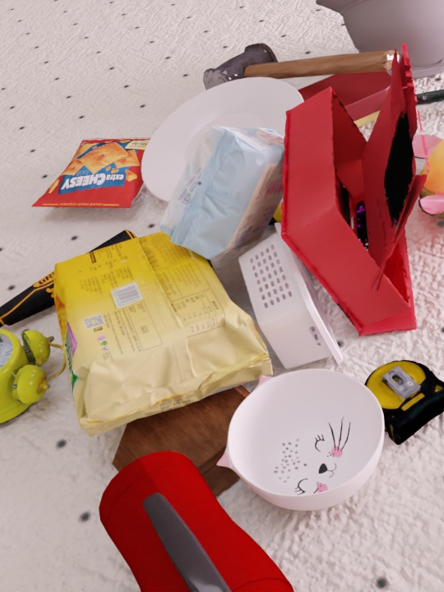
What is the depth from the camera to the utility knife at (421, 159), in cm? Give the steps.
Edges: (274, 222), (439, 139)
Physical span across the view ≈ 20.5 cm
Span in the image = √((439 − 274)² + (222 − 139)²) = 185 px
Focal length ≈ 750 px
Distance = focal length × physical span / span in the image = 750 × 20.5 / 185 = 83.1 cm
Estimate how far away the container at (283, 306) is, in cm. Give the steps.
Edges: (277, 227), (338, 363)
Physical span across the view ≈ 13.2 cm
Span in the image = √((338 − 277)² + (363 − 227)²) = 149 px
Distance = focal length × physical span / span in the image = 750 × 13.2 / 149 = 66.4 cm
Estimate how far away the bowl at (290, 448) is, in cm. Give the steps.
Edges: (226, 441), (383, 441)
Physical span across the view ≈ 11.7 cm
Span in the image = 383 − 226 = 157 px
Distance = focal length × physical span / span in the image = 750 × 11.7 / 157 = 55.9 cm
